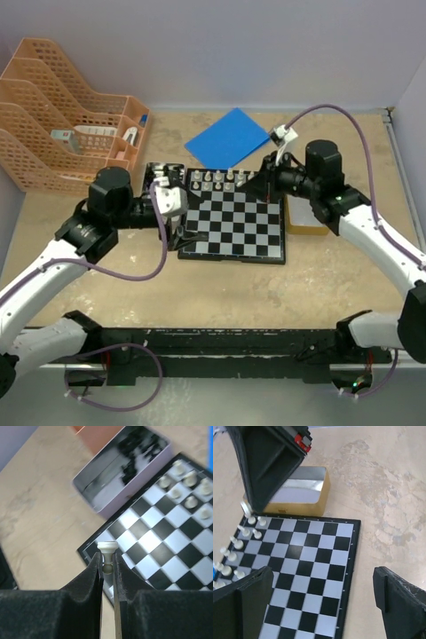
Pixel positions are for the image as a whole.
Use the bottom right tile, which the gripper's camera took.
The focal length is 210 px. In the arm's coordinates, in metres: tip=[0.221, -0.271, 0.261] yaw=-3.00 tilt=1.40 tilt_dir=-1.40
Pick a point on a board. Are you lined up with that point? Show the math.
Board: pixel (308, 563)
Going straight down, the gripper lands at: (356, 627)
Error right in the picture ~ -0.087 m
Error up in the picture ~ 0.117 m
Picture right, in the arm's axes = (cos(yaw), sin(yaw)) = (cos(-3.00), sin(-3.00)) = (-0.990, -0.141)
Picture up, in the arm's axes = (-sin(yaw), cos(yaw)) = (0.141, -0.990)
Move = error right * picture right + error up * picture up = -0.087 * (-0.990, -0.141) + 0.117 * (0.141, -0.990) = (0.103, -0.104) m
Target = tip + move = (0.221, -0.271) + (0.103, -0.104) = (0.324, -0.375) m
Distance to move = sqrt(0.103**2 + (-0.104)**2) = 0.146 m
Lined up (within 0.02 m)? 0.146 >= 0.02, so no
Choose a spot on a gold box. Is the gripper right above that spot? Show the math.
Gold box: pixel (298, 492)
Going straight down, the gripper lands at: (356, 627)
Error right in the picture ~ -0.129 m
Error up in the picture ~ 0.319 m
Picture right, in the arm's axes = (cos(yaw), sin(yaw)) = (cos(-3.00), sin(-3.00)) = (-0.990, -0.141)
Picture up, in the arm's axes = (-sin(yaw), cos(yaw)) = (0.141, -0.990)
Move = error right * picture right + error up * picture up = -0.129 * (-0.990, -0.141) + 0.319 * (0.141, -0.990) = (0.173, -0.298) m
Target = tip + move = (0.221, -0.271) + (0.173, -0.298) = (0.394, -0.569) m
Distance to move = sqrt(0.173**2 + (-0.298)**2) = 0.345 m
Lined up (within 0.02 m)? 0.345 >= 0.02, so no
